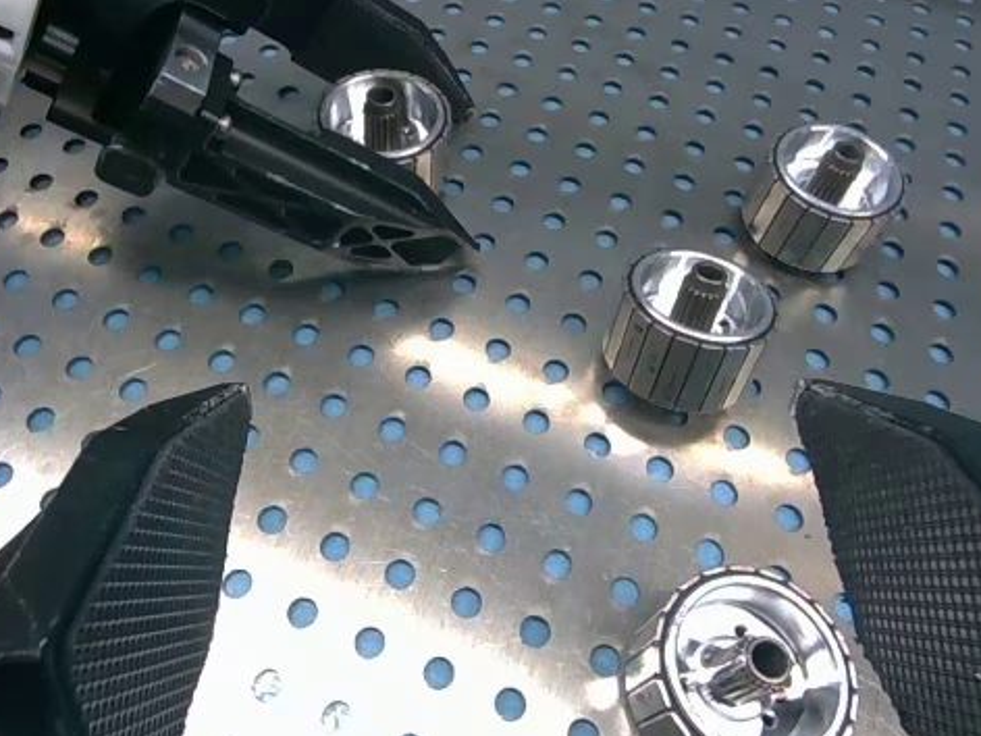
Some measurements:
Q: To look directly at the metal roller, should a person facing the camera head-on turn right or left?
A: Left
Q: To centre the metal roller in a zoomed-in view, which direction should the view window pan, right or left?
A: Right
